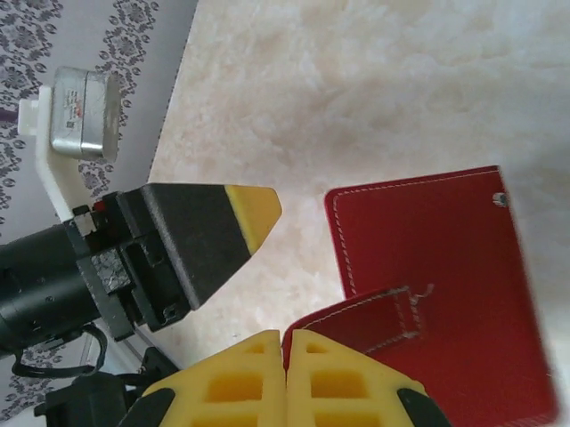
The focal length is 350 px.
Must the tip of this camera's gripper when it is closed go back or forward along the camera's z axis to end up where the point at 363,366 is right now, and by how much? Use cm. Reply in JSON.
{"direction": "back", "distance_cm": 2.2}

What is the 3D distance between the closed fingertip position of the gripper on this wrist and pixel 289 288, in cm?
27.2

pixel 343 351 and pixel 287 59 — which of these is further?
pixel 287 59

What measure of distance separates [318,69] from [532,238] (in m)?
0.269

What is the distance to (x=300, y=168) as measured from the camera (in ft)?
1.247

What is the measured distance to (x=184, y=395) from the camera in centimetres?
6.2

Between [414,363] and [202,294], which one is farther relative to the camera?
[202,294]

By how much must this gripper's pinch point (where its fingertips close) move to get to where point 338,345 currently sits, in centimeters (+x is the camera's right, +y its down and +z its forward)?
(1.2, -0.6, -1.3)

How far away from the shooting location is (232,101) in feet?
1.583

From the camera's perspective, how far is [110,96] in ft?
0.595

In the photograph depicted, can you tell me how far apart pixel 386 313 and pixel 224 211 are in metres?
0.081

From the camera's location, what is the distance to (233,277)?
420mm

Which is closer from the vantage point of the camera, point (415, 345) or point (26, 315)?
point (415, 345)

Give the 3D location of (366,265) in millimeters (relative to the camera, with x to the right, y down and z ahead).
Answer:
(32, 19, 137)

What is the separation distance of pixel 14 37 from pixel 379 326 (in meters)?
0.623

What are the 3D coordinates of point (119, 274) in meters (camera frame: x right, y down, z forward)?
(-0.073, 0.025, 0.155)

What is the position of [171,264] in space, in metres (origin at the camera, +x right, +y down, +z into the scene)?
(-0.050, 0.021, 0.155)

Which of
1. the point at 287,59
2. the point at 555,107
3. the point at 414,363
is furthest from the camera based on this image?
the point at 287,59

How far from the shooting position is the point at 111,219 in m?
0.173

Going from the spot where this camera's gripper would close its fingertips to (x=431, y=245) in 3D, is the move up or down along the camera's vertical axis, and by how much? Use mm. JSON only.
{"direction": "up", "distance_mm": 24}

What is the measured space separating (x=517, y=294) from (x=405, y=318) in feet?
0.165

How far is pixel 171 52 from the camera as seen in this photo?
0.645 metres

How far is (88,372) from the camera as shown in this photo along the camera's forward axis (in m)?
0.366

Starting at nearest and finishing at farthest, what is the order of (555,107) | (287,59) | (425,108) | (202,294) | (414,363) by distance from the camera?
(414,363)
(202,294)
(555,107)
(425,108)
(287,59)

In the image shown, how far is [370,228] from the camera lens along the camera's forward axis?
0.457ft

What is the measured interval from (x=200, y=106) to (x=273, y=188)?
0.734 ft

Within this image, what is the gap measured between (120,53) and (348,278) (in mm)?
627
